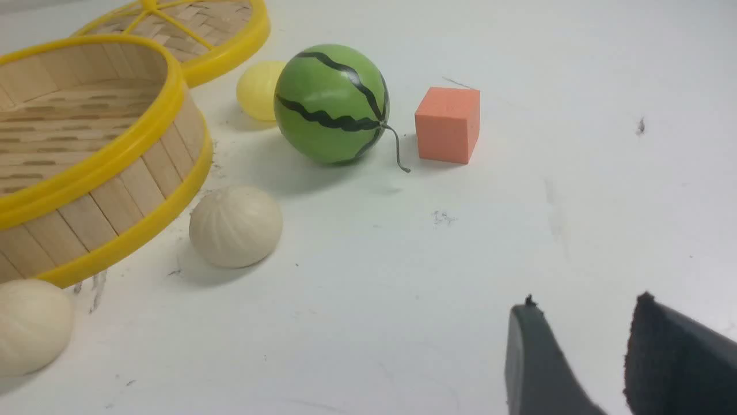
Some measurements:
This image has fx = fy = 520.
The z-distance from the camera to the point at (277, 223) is 0.310 metres.
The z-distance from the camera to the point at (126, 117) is 0.401 metres.
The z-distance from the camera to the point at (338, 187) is 0.352 metres.
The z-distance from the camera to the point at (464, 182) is 0.337 metres.
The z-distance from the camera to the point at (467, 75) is 0.425 metres.
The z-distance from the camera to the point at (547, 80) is 0.402 metres.
